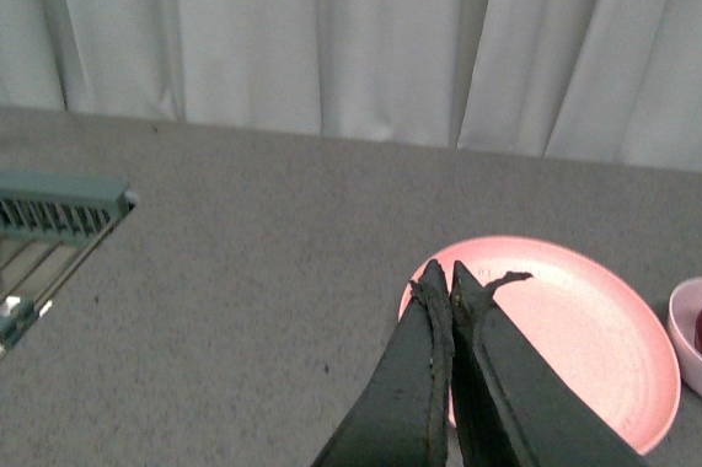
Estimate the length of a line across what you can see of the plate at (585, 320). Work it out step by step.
Real size ~ 21.2 cm
Edge pixels: (483, 237), (676, 406)
Apparent size = sqrt((676 - 483)**2 + (406 - 237)**2) = 257 px
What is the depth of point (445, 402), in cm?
6.5
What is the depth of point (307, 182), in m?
0.623
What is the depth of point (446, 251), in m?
0.483
